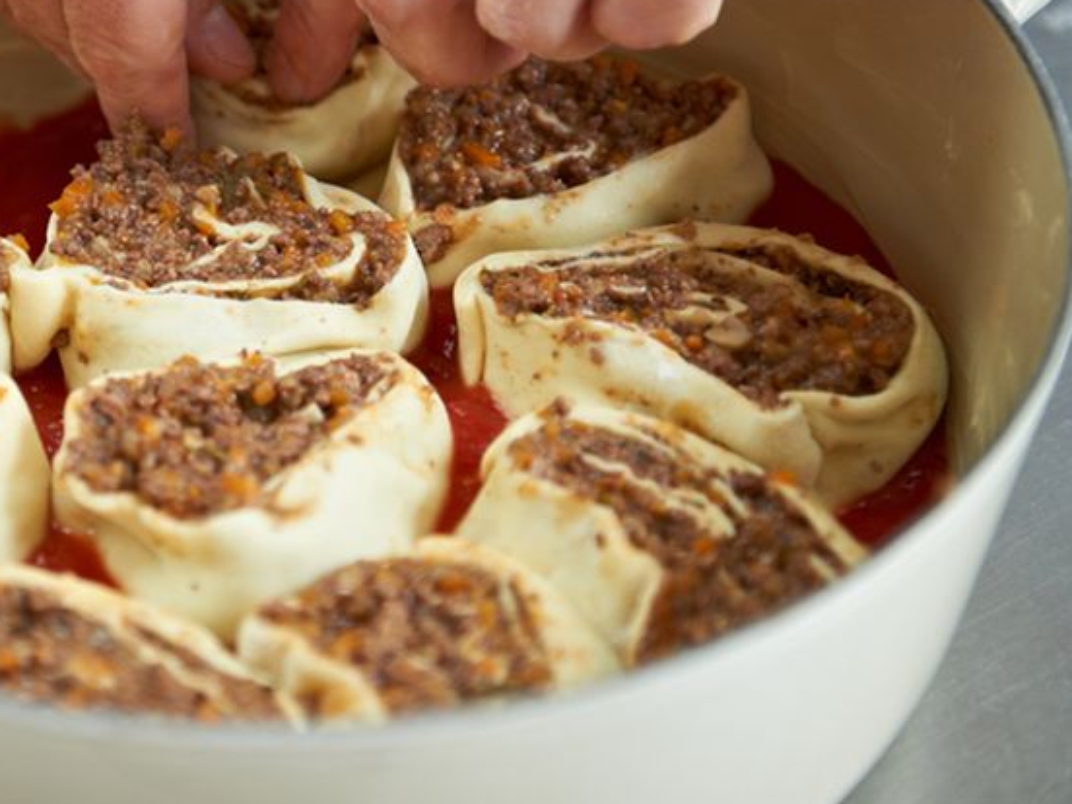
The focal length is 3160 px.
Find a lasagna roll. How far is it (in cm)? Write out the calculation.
Position in the image: (715, 344)
Endpoints: (455, 294), (944, 391)
Apparent size = sqrt((944 - 455)^2 + (391 - 294)^2) = 499 px
Physical size ≈ 9.8 cm
Distance = focal length * physical size / apparent size = 3160 * 9.8 / 499 = 62.1 cm
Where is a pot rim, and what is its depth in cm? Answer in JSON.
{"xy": [278, 740], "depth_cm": 46.2}
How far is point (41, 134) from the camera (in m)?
0.731
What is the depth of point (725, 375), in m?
0.613
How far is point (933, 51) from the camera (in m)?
0.640
